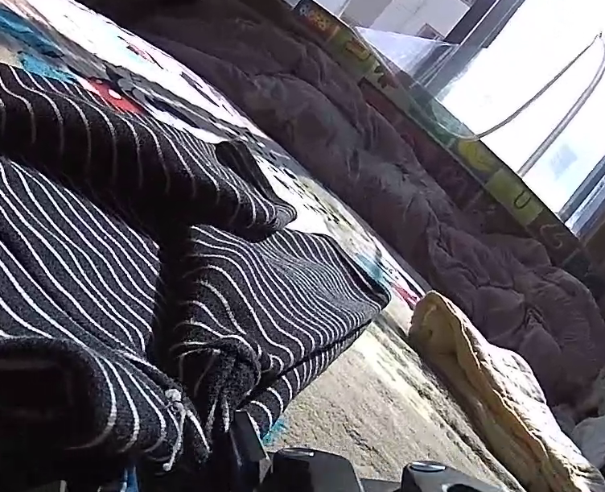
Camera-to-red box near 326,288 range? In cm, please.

I don't see the red box anywhere in the frame.

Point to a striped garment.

32,221

